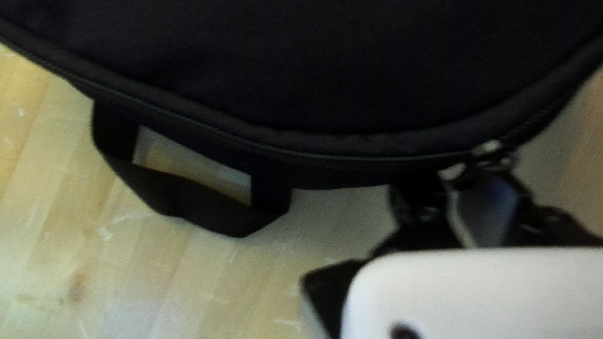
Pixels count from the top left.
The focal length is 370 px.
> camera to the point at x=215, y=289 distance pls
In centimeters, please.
23.6 centimeters
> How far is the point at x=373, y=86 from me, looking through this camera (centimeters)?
10.9 centimeters
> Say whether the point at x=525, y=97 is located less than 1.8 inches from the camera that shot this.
no
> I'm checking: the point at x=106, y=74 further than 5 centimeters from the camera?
yes
